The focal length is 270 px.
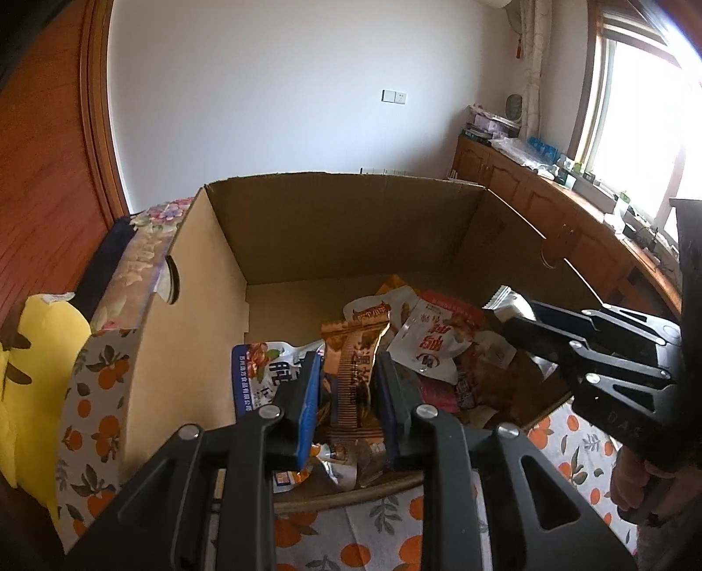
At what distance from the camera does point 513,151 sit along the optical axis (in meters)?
1.296

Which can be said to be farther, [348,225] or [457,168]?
[457,168]

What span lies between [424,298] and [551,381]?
5.85 inches

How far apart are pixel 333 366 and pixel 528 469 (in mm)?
86

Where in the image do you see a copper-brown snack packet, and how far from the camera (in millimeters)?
(356,352), 116 millimeters

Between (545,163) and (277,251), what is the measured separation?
5.769 ft

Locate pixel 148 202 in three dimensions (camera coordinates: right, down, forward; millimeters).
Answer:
(-1465, -648, 1495)

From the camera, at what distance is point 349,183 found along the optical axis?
0.777 feet

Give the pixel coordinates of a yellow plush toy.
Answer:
(34, 352)

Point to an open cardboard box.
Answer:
[352,219]

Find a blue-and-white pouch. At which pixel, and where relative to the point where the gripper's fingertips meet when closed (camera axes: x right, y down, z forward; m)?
[263,368], offset (-0.064, 0.022, 0.057)

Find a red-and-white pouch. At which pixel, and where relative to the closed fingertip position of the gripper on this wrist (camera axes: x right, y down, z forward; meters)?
[434,338], offset (0.073, 0.005, 0.089)

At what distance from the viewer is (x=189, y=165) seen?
4.712ft

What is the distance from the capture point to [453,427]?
67 mm

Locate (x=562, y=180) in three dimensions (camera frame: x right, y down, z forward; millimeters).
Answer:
(1277, -663, 1130)

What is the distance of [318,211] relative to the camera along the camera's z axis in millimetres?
248

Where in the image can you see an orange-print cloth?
(372,540)

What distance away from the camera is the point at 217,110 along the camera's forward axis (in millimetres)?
1246

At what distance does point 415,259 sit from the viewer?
1.047ft

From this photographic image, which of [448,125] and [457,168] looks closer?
[448,125]

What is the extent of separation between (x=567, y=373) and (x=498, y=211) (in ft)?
0.703

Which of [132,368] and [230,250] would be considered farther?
[230,250]

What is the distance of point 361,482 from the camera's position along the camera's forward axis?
0.154 metres
